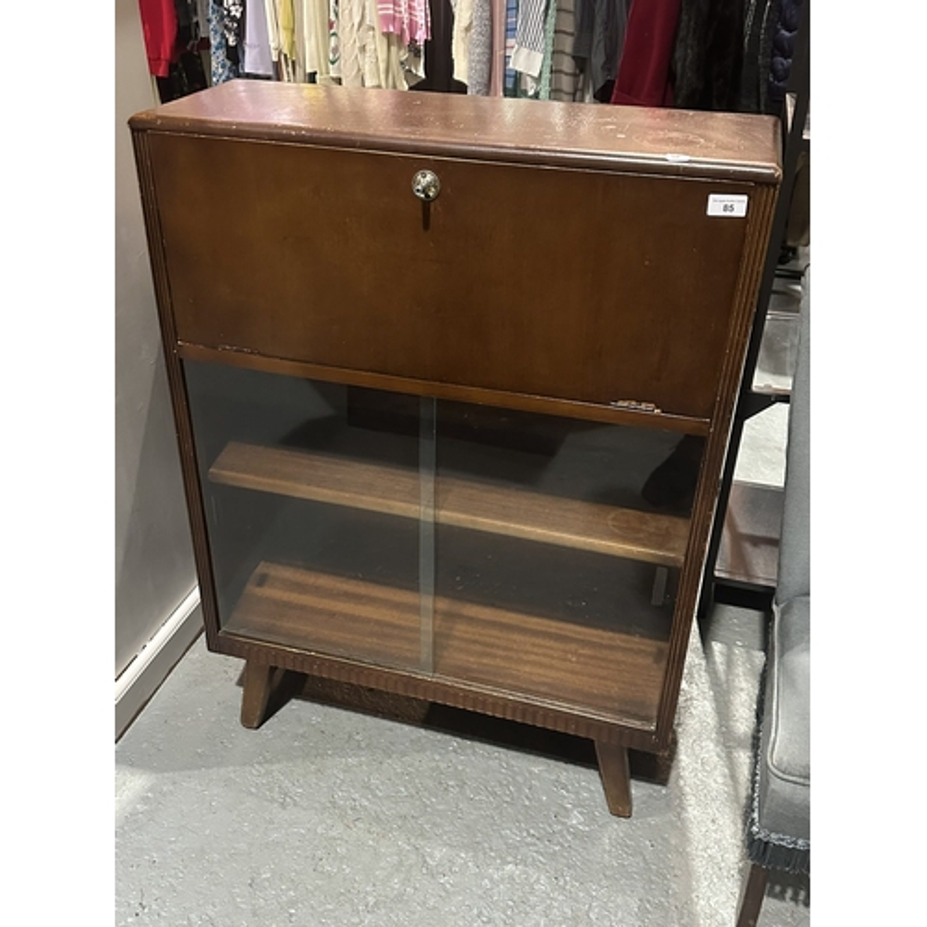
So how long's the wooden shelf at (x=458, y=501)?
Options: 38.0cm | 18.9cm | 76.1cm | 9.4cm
76.1cm
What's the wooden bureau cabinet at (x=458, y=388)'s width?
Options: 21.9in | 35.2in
35.2in
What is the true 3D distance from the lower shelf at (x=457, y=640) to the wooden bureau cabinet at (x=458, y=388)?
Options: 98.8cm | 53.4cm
53.4cm
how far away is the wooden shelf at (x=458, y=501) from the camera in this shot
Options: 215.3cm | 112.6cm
215.3cm
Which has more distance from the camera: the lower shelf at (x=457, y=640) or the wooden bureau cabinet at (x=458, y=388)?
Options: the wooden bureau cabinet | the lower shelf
the lower shelf
